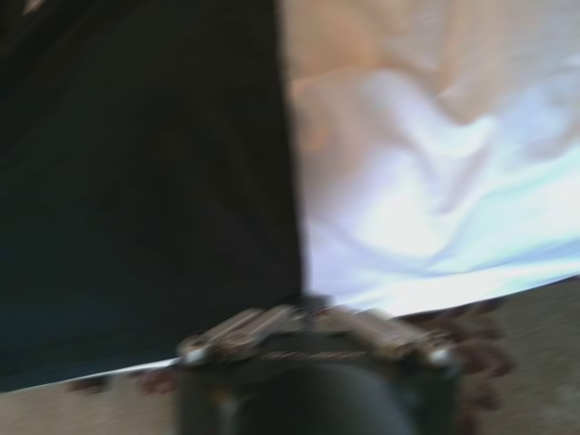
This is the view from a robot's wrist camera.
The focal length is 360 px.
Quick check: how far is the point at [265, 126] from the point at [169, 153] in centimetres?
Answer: Approx. 8.8 cm
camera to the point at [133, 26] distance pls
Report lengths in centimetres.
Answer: Approx. 33.3 cm
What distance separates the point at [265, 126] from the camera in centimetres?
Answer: Approx. 29.2 cm
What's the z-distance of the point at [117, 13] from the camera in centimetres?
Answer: Approx. 34.2 cm
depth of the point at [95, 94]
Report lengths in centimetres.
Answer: Approx. 32.6 cm
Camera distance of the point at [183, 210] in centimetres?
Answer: Approx. 30.3 cm
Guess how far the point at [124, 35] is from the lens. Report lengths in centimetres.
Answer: Approx. 33.2 cm
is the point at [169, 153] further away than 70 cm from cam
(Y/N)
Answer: N
